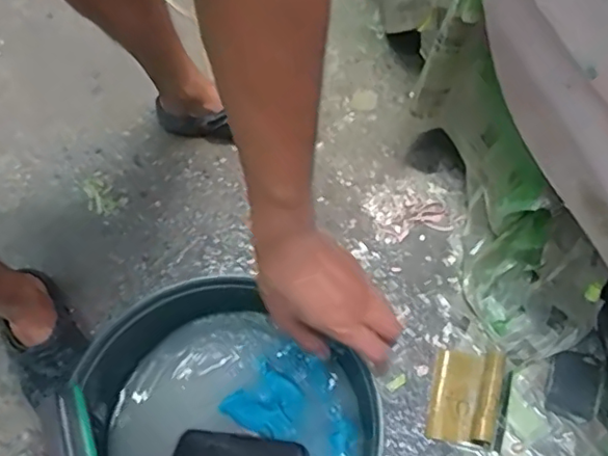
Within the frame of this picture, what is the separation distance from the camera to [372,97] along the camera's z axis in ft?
3.793

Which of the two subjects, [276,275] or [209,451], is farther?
[209,451]

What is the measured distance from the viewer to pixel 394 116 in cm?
112.4

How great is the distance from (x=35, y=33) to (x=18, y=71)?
0.316 feet

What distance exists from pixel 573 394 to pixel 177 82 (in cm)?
77.7

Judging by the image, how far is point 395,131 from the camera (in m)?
1.103

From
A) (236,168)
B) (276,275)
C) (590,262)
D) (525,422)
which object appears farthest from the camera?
(236,168)

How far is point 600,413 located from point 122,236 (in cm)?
81.0

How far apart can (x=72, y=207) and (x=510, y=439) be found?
0.805 metres

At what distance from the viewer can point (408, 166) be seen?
107.2 centimetres

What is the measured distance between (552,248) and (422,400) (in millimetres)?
288

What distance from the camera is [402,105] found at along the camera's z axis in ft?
3.713

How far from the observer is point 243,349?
2.220ft

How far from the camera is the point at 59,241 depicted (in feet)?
3.325

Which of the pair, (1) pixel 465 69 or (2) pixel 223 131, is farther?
(2) pixel 223 131

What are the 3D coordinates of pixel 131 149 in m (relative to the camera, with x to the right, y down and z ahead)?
(-0.308, -0.138, 1.095)

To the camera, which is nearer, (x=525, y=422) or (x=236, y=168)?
(x=525, y=422)

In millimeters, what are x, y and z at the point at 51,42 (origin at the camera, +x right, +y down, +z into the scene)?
(-486, -355, 1202)

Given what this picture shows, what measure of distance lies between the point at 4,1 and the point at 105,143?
42.6 cm

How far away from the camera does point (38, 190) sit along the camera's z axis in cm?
105.8

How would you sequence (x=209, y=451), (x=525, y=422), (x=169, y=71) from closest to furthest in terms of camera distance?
(x=209, y=451)
(x=525, y=422)
(x=169, y=71)

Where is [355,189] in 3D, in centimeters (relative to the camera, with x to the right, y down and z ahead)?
(9.1, -6.4, 104.7)

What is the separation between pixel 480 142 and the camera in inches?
35.76
